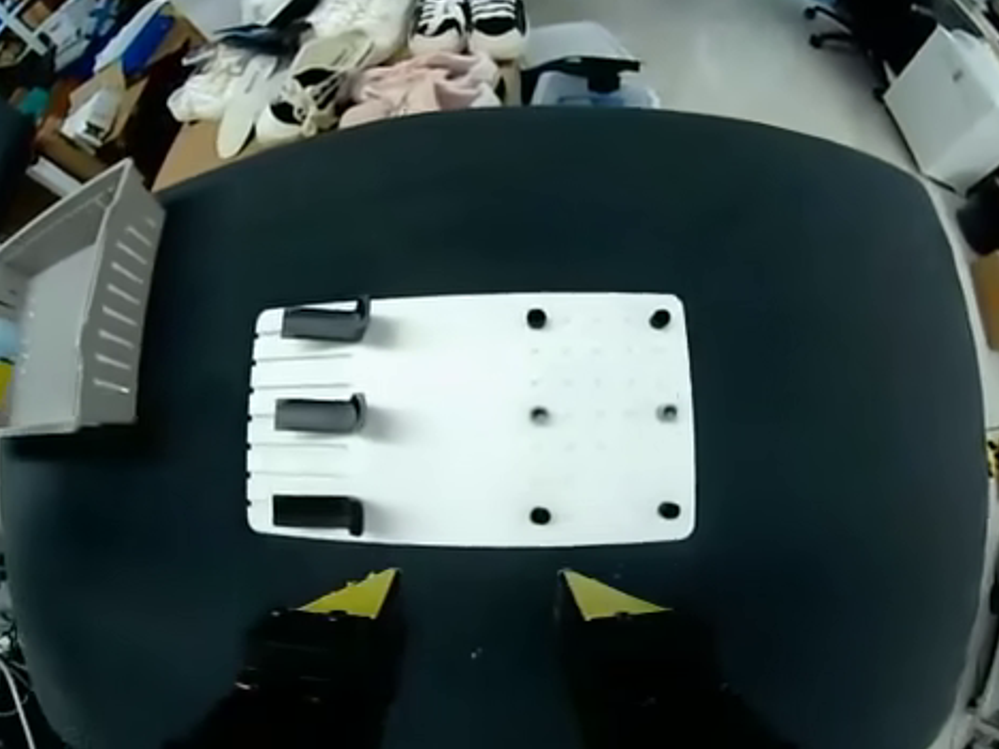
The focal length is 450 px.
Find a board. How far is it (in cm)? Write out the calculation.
Location: (515, 417)
Edges: (470, 295), (470, 545)
Size in pixels = 545 − 295 = 250 px
Physical size ≈ 15.8 cm
Depth = focal length × physical size / size in pixels = 450 × 15.8 / 250 = 28.4 cm
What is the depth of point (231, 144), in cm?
61.9
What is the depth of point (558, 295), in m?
0.282
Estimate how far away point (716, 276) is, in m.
0.281
